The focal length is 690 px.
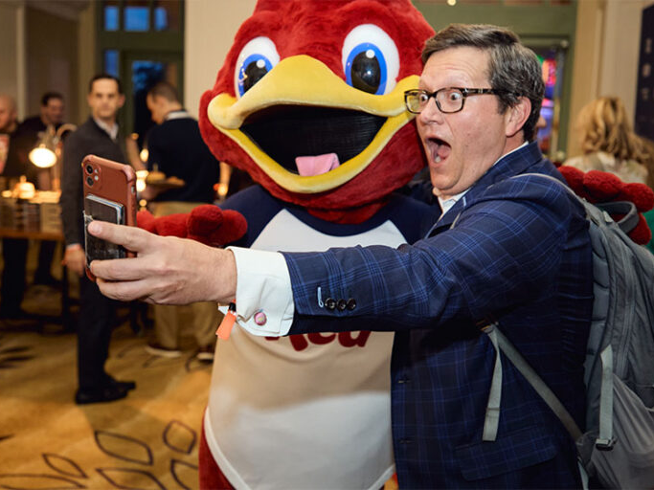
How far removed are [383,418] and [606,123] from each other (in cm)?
211

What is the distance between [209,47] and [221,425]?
2211 mm

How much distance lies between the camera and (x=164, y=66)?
975 cm

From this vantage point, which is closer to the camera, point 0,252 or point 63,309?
point 63,309

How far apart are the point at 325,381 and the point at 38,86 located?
872 centimetres

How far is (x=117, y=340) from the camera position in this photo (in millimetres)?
4593

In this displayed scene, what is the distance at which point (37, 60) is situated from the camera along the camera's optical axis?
9.00 metres

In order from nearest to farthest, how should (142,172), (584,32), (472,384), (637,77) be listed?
1. (472,384)
2. (142,172)
3. (637,77)
4. (584,32)

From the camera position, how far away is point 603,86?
5817 mm

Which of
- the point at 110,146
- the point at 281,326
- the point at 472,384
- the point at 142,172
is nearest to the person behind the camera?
the point at 281,326

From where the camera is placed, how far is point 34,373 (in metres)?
3.89

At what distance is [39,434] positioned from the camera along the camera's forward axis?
310 centimetres

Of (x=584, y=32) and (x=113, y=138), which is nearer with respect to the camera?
(x=113, y=138)

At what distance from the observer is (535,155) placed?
130cm

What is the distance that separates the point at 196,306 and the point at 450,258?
11.2 feet

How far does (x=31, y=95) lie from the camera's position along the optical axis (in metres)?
8.91

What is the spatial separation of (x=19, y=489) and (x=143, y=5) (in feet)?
27.6

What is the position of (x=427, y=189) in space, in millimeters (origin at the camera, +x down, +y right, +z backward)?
(-150, 269, -1851)

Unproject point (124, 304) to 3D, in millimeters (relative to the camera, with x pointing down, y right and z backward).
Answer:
(468, -1580, -5422)

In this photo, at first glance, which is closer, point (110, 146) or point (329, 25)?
point (329, 25)

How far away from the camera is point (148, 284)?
0.86 m

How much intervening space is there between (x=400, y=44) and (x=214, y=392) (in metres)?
0.95

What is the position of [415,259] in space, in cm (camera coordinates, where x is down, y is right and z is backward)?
(2, 13, -102)
